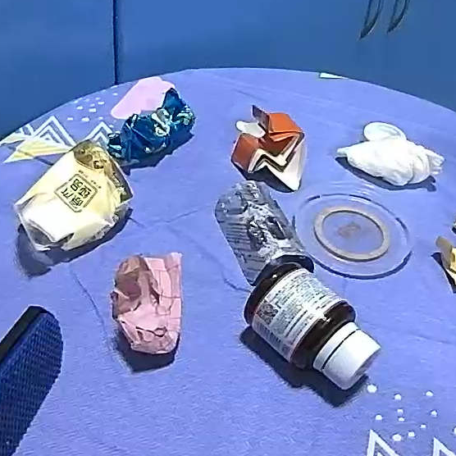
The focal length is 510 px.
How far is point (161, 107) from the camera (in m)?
0.422
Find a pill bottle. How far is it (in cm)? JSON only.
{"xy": [294, 312], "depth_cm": 24.4}
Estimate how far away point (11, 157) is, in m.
0.370
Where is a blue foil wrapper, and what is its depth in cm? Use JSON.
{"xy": [148, 134], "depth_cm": 38.0}
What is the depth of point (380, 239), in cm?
35.5
